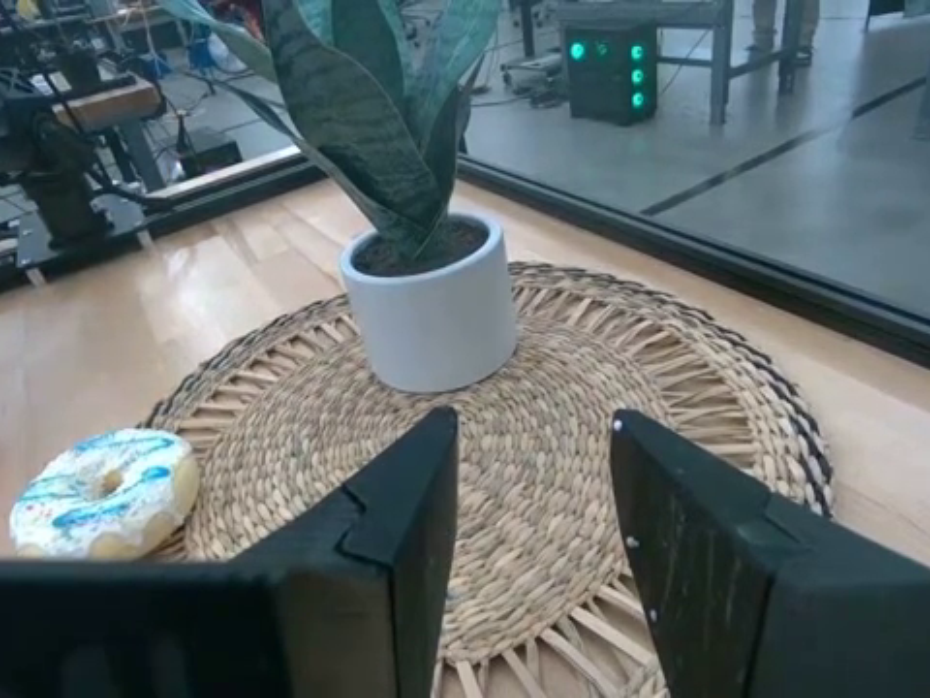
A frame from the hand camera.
Euclidean distance to the cream-white donut from fingertips: 26 cm
left or right from the gripper to the white pot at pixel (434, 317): left
end effector approach distance the white pot: 23 cm
